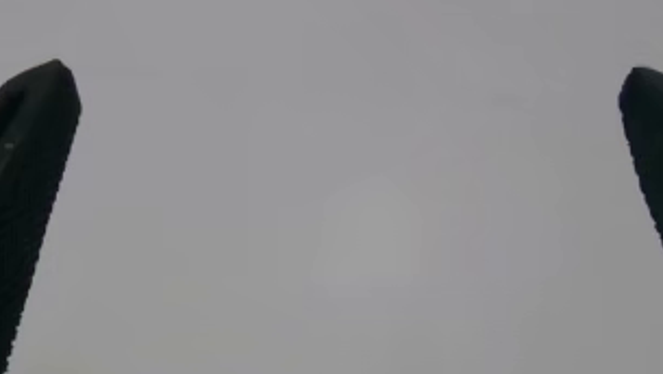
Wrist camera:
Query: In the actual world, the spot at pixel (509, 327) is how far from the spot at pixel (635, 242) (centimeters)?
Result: 7.5 cm
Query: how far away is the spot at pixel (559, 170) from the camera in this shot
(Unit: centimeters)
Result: 32.1 cm
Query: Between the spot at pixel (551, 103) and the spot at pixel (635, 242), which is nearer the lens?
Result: the spot at pixel (635, 242)
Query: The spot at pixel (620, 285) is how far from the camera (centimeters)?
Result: 28.4 cm
